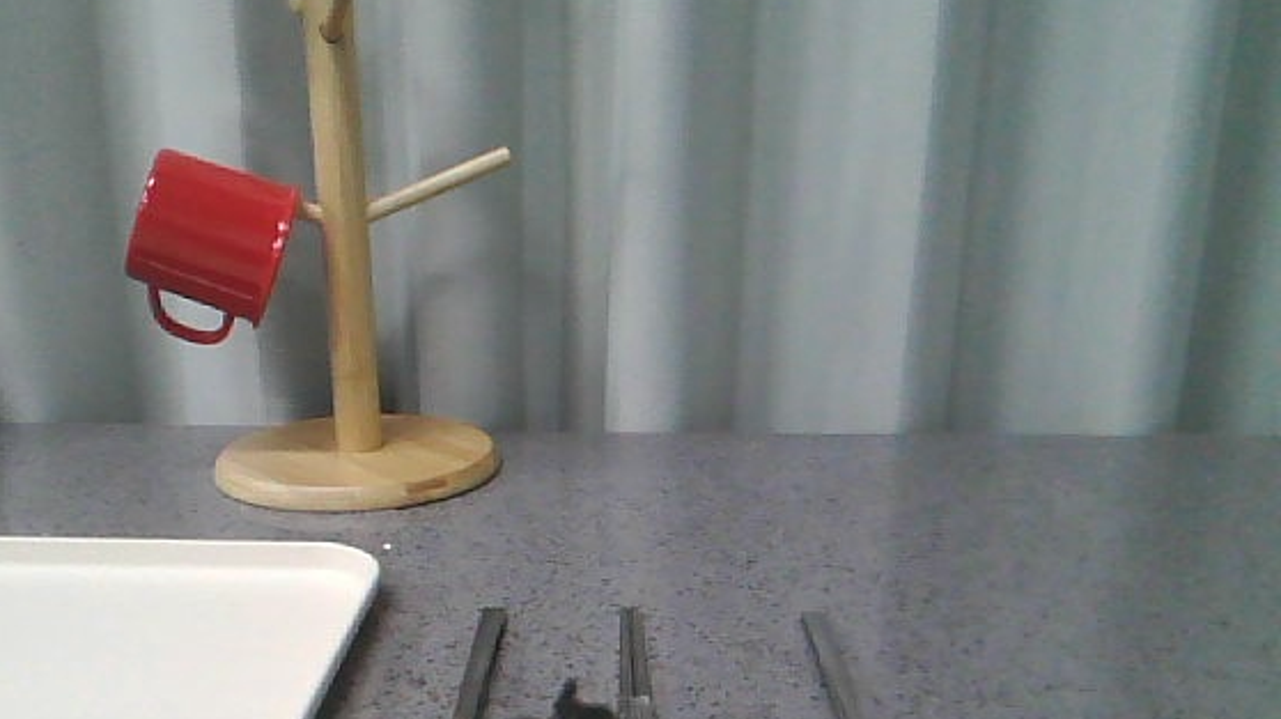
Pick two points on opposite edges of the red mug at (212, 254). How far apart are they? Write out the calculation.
Real size: about 6.8 cm
Endpoints: (133, 229), (277, 275)
Size in pixels = sqrt((277 - 133)^2 + (275 - 229)^2) = 151 px
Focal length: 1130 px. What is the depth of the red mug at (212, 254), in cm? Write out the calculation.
Depth = focal length * real size / size in pixels = 1130 * 6.8 / 151 = 50.9 cm
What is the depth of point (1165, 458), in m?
0.628
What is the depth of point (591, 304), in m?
0.671
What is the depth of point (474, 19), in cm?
61.6
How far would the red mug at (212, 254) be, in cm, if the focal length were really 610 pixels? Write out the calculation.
Depth = focal length * real size / size in pixels = 610 * 6.8 / 151 = 27.5 cm
